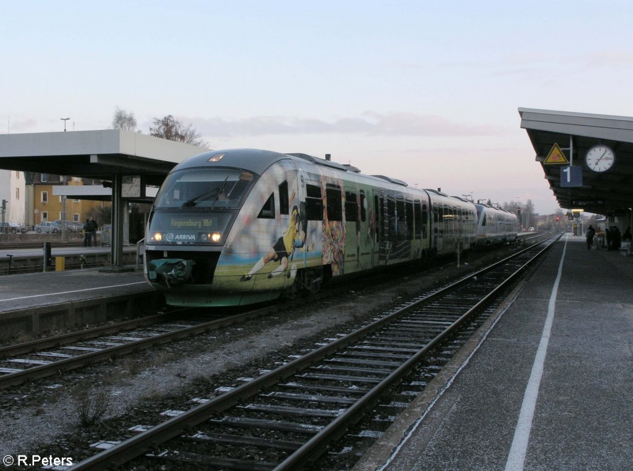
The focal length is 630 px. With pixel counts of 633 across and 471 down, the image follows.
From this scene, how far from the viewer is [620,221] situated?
4994cm

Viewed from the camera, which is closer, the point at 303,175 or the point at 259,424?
the point at 259,424

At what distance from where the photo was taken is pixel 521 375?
6.96m

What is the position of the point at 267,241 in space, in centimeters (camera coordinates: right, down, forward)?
(-87, 11, 1127)

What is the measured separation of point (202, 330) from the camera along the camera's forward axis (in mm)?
10133

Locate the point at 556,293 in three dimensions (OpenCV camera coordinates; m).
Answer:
(5.83, 1.40, 15.24)

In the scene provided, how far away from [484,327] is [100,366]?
5.95 meters

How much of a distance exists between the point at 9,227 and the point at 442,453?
64.7 m

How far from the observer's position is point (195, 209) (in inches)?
428

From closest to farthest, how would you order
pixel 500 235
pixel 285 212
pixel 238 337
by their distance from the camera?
pixel 238 337
pixel 285 212
pixel 500 235

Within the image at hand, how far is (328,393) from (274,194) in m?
5.61

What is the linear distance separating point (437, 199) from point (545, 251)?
65.6ft

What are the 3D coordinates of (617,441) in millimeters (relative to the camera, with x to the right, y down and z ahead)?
(2342, 1598, 4879)

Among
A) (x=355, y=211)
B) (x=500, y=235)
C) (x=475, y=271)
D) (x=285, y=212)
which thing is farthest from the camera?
(x=500, y=235)

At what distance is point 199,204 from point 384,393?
5.73 meters

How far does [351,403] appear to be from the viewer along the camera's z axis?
6.14 m

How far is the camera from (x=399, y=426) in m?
5.19

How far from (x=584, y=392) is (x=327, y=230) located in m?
7.97

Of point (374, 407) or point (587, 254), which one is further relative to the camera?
point (587, 254)

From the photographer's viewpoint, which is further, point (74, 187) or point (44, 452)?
point (74, 187)

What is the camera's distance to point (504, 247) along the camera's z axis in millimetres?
52469

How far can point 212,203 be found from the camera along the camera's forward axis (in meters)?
10.9

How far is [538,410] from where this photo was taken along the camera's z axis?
5637 mm
